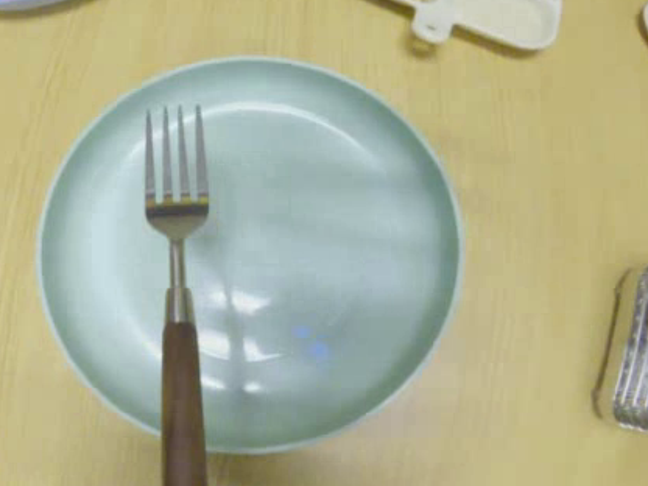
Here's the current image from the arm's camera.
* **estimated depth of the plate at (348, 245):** 0.250 m
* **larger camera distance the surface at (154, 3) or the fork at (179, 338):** the surface at (154, 3)
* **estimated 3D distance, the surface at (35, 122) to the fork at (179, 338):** 0.211 m
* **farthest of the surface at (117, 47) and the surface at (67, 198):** the surface at (117, 47)
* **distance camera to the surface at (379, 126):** 0.253 m
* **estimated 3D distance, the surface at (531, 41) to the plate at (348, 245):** 0.206 m
